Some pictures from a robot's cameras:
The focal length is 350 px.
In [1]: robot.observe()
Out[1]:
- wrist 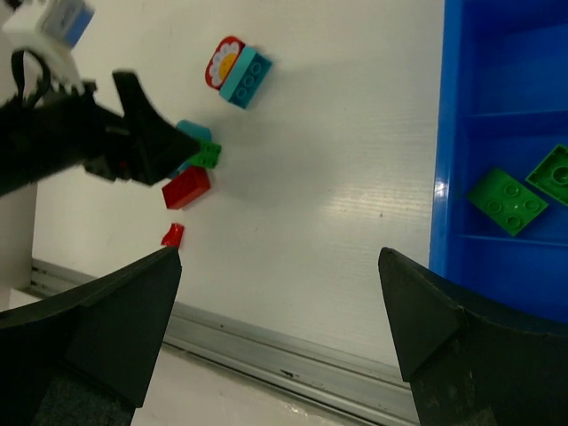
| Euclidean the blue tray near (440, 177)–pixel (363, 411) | 9.5 in |
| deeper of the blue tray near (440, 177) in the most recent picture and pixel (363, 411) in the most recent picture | pixel (363, 411) in the most recent picture |
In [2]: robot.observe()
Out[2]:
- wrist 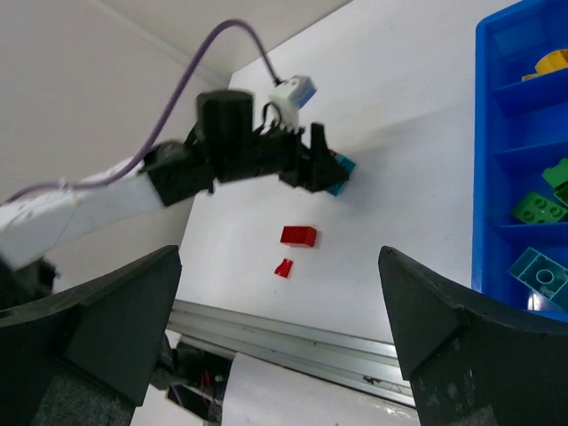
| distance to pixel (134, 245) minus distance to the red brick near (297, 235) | 12.1 in |
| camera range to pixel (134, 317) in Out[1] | 4.2 in |
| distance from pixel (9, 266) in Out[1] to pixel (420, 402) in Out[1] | 33.9 in |
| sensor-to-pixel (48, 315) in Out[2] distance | 2.9 in |
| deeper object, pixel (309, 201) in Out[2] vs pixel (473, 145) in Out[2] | pixel (309, 201) in Out[2] |
